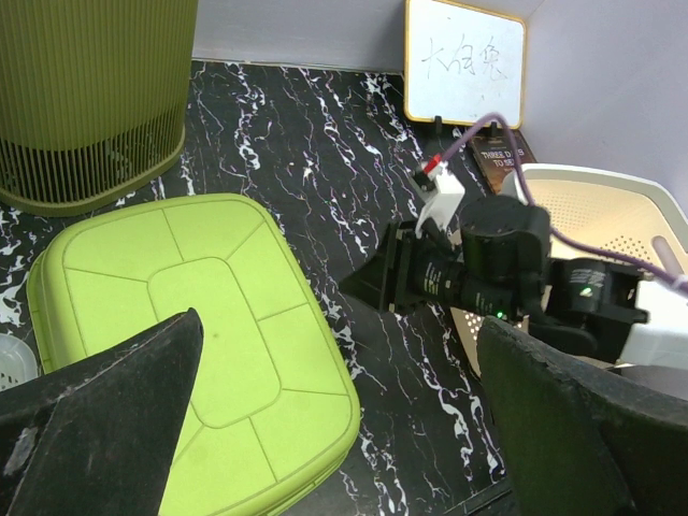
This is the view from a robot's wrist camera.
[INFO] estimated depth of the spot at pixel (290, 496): 43 cm
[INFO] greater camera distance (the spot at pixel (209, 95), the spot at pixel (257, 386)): The spot at pixel (209, 95)
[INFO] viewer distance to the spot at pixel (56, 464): 7 cm
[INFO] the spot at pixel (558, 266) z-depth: 41 cm
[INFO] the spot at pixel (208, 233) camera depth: 49 cm
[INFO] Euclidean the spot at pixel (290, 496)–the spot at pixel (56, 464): 40 cm
